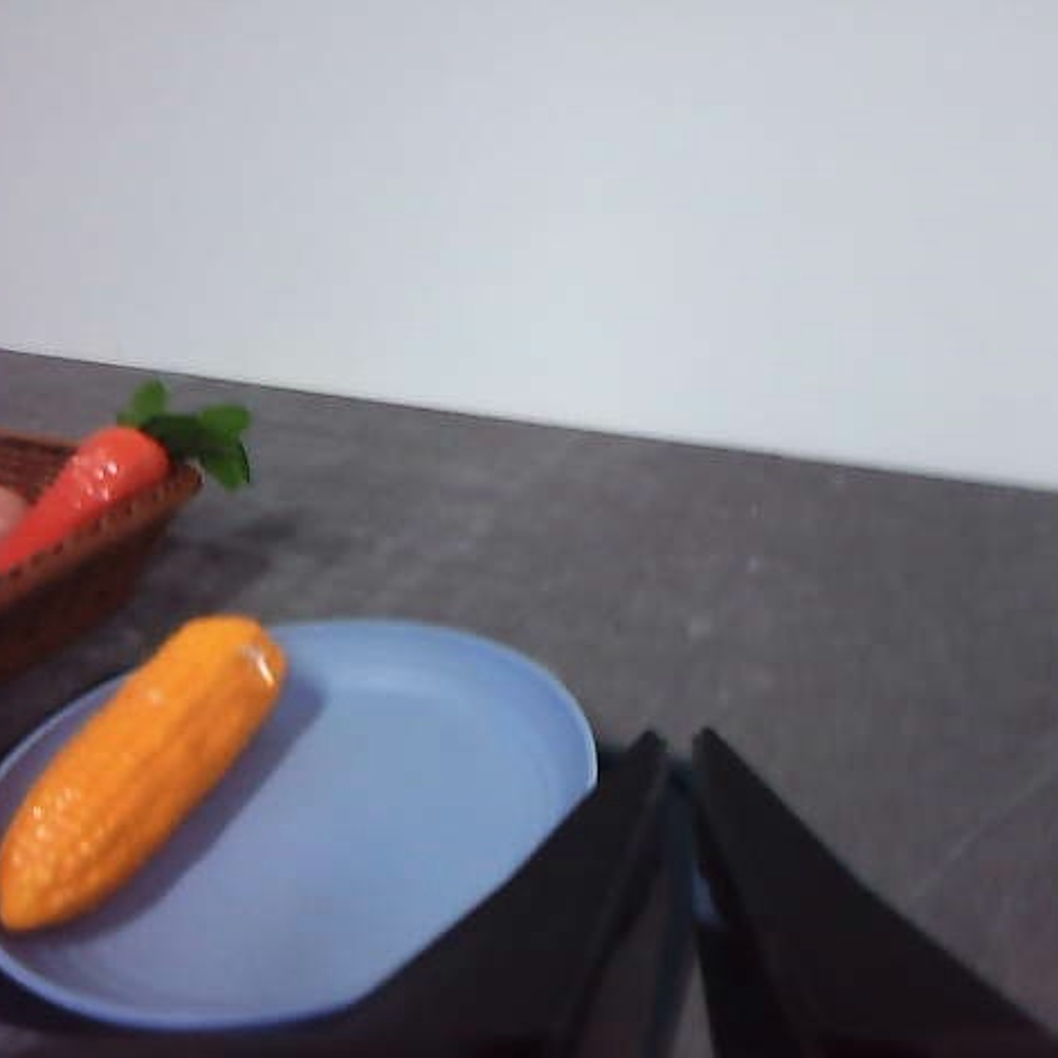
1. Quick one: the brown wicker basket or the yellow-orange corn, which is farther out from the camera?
brown wicker basket
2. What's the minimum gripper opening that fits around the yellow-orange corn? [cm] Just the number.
4.4
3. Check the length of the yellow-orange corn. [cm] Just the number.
12.4
